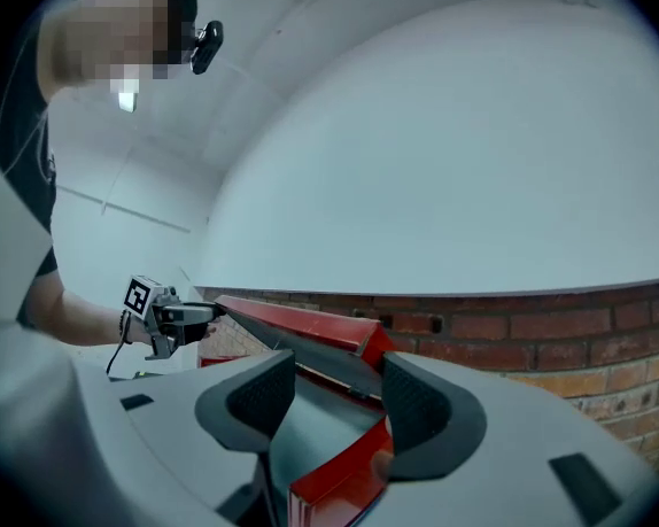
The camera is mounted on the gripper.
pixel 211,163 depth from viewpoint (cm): 211.4
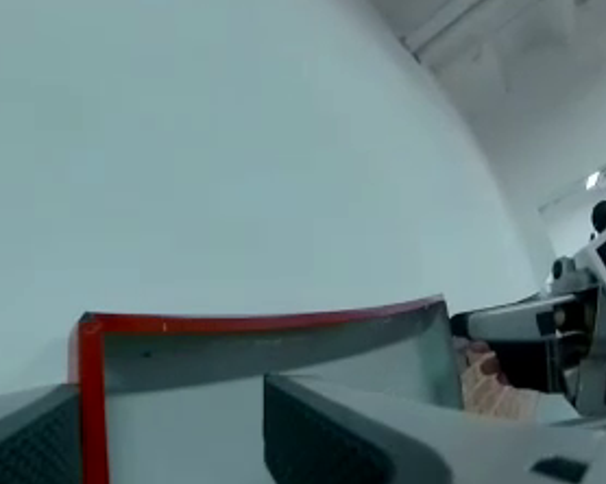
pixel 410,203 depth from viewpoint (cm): 54.0
